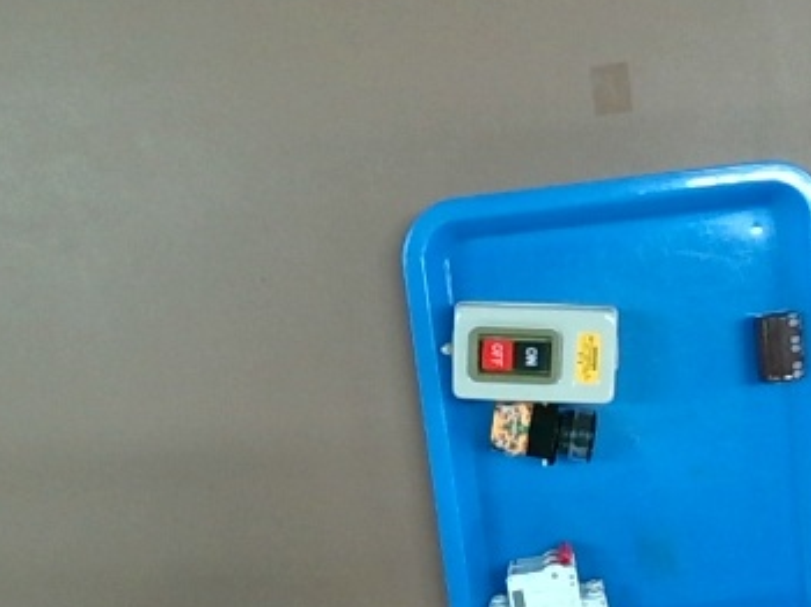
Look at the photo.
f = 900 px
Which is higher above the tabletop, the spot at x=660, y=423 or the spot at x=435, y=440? The spot at x=435, y=440
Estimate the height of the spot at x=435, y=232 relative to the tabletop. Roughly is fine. 1 inch
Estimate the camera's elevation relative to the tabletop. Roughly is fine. 23 inches
